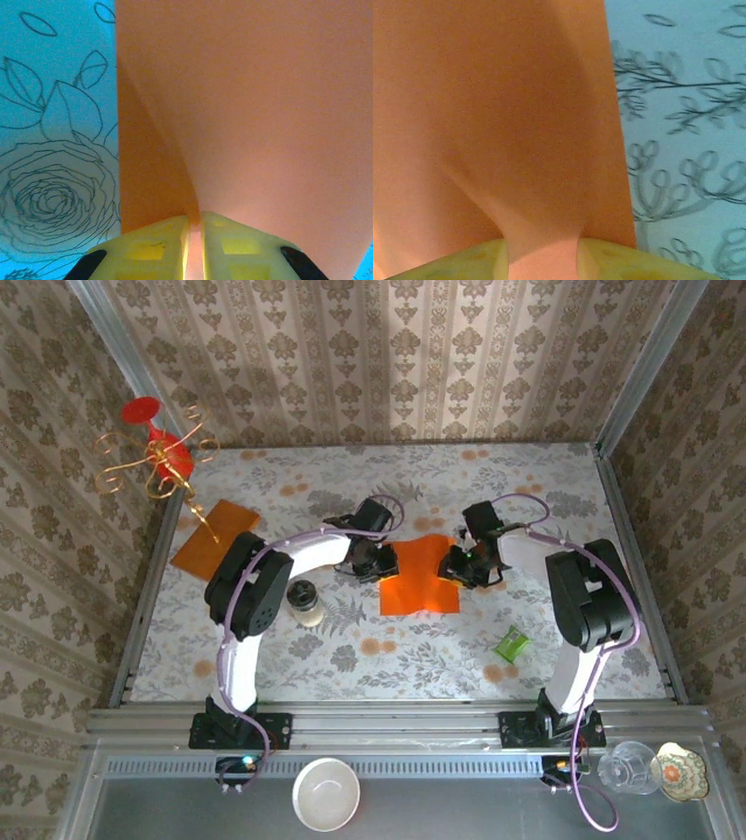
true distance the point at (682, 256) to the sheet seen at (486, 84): 7.0 centimetres
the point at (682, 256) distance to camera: 7.9 centimetres
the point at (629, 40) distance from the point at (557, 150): 3.4 centimetres
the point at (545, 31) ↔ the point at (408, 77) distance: 5.3 centimetres
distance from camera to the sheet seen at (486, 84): 8.4 centimetres
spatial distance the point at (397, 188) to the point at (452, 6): 8.1 centimetres
